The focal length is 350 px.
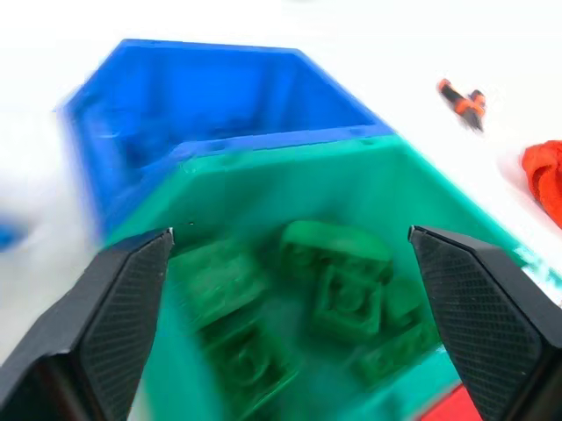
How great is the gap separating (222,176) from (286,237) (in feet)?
0.202

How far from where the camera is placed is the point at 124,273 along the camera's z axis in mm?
68

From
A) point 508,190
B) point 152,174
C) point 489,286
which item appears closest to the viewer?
point 489,286

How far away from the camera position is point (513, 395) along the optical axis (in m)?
0.060

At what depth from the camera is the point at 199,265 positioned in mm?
158

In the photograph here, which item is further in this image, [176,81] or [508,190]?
[508,190]

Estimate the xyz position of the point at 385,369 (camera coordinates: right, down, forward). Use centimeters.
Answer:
(5.6, 8.2, 17.7)

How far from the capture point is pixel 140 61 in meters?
0.215

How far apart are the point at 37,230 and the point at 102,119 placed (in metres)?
0.077

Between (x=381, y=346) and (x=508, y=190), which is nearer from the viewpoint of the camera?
(x=381, y=346)

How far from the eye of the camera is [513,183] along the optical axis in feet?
1.300

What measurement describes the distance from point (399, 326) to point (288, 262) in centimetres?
7.5

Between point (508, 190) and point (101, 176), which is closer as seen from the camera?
point (101, 176)

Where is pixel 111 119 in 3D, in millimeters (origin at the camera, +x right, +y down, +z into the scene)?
(-99, -54, 208)

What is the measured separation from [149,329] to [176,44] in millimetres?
200

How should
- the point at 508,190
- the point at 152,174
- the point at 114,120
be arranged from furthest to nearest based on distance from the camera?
the point at 508,190, the point at 114,120, the point at 152,174

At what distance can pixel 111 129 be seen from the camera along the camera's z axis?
0.660 ft

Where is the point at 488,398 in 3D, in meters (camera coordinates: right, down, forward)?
(0.041, 0.037, 0.067)

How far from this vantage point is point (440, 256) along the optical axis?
85 mm

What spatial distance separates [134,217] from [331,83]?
170 mm

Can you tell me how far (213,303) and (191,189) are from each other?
49 millimetres

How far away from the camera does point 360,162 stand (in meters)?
0.197

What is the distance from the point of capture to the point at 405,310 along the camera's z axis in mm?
201
